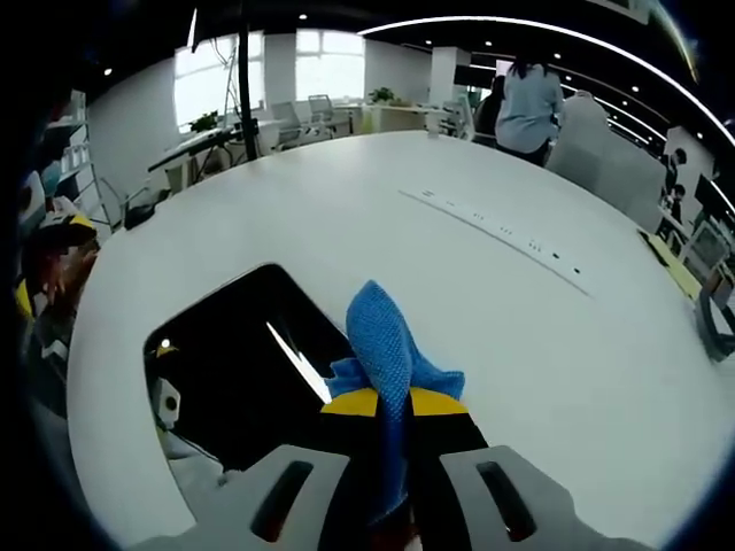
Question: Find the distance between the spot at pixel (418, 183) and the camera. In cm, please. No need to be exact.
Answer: 37cm.

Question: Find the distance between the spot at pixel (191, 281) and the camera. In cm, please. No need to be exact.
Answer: 20cm.

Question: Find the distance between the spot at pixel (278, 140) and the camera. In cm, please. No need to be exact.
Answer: 225cm.

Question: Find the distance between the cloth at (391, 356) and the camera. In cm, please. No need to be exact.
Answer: 11cm.

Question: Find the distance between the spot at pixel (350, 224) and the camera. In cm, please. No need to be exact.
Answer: 27cm.

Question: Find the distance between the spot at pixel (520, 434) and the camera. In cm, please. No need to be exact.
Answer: 11cm.

